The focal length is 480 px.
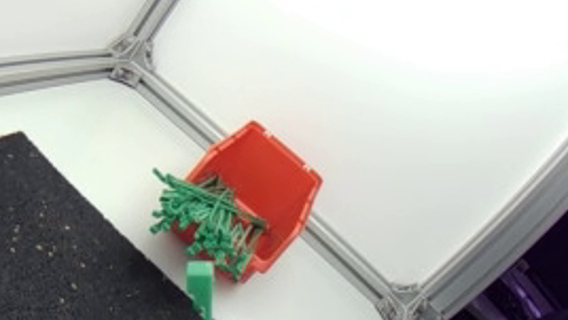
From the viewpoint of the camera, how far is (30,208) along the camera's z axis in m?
0.438

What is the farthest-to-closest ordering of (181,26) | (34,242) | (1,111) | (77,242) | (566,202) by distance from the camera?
1. (181,26)
2. (566,202)
3. (1,111)
4. (77,242)
5. (34,242)

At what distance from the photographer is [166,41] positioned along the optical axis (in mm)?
860

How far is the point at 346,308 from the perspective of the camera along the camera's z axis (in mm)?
757

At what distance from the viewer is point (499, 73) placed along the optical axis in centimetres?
74.1

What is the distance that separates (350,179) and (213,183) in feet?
0.861

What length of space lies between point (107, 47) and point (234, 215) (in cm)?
40.0

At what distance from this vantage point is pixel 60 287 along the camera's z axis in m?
0.392

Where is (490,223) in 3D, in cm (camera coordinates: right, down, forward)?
(36.5, 10.2, 78.3)

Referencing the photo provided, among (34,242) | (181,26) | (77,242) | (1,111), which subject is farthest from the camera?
(181,26)

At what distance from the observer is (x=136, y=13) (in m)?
0.823

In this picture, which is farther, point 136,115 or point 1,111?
point 136,115

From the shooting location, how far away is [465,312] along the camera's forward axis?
1.308 meters

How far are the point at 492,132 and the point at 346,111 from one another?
256mm

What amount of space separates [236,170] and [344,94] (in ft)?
0.749

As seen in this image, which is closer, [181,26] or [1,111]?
[1,111]

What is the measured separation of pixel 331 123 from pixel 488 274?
1.255ft

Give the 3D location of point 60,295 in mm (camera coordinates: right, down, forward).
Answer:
(-199, 121, 386)

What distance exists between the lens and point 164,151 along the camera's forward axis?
2.442 ft

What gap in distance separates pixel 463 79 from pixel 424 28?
10.3 cm

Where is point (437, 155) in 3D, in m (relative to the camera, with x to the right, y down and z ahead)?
(0.264, -0.011, 0.796)

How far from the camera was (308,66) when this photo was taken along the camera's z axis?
814mm

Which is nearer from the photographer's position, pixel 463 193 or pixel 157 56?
pixel 463 193
